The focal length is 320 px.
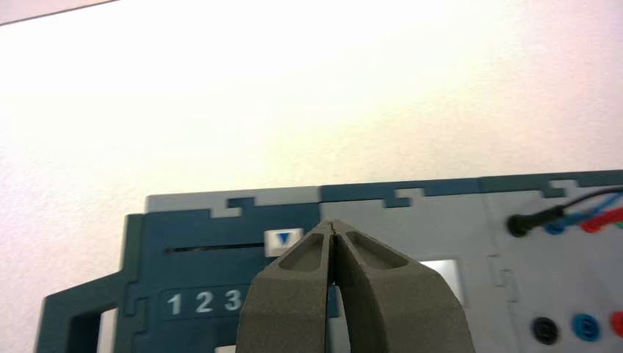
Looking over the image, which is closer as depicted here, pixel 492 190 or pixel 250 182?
pixel 492 190

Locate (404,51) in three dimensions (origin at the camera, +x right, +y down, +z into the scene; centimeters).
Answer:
(9.7, -13.0, 32.7)

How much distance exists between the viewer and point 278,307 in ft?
0.23

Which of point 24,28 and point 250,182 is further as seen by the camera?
point 24,28

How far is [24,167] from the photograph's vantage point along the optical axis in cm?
27.0

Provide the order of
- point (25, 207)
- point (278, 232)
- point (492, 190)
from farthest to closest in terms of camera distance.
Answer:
point (25, 207), point (492, 190), point (278, 232)

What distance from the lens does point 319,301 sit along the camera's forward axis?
0.07 m

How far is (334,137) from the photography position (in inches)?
11.53

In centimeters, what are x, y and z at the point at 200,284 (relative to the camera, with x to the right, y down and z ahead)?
(-5.8, 5.6, 16.5)

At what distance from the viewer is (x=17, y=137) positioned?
0.28m

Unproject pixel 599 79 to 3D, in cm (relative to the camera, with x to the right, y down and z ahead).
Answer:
(30.0, -10.2, 32.8)

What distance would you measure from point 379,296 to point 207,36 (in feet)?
1.06

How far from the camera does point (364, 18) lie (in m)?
0.34

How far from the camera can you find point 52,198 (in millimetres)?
262

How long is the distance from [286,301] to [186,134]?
0.814 feet

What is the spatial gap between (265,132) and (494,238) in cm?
19.9

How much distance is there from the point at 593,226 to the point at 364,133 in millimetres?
175

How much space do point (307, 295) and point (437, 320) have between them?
0.03m

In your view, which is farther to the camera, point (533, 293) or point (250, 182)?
point (250, 182)

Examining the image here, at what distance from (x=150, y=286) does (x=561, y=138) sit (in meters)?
0.37

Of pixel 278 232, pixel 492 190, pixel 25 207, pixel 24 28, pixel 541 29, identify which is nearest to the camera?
pixel 278 232

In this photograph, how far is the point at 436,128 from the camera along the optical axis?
301 mm

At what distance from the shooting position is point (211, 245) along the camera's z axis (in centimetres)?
17.2
